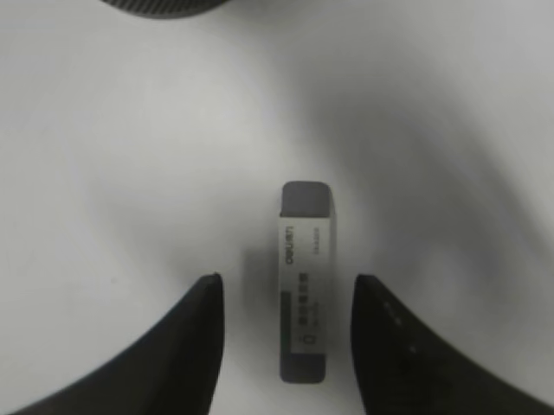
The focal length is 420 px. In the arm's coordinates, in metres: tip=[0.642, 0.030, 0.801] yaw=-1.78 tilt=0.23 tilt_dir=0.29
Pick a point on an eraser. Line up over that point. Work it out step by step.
Eraser: at (304, 290)
Where the gripper would land: (294, 288)
Error right in the image ≈ 0.003 m
Error up in the image ≈ 0.000 m
Image right, in the arm's axes = (cos(yaw), sin(yaw)) = (cos(-1.78), sin(-1.78)) = (-0.208, -0.978)
Image up, in the arm's axes = (-sin(yaw), cos(yaw)) = (0.978, -0.208)
Move = error right × image right + error up × image up = 0.003 × (-0.208, -0.978) + 0.000 × (0.978, -0.208) = (-0.001, -0.003) m
Target = tip + move = (0.642, 0.030) + (-0.001, -0.003) = (0.641, 0.027) m
Length of the move = √((-0.001)² + (-0.003)²) = 0.003 m
Already lined up (within 0.02 m)? 0.003 < 0.02, so yes
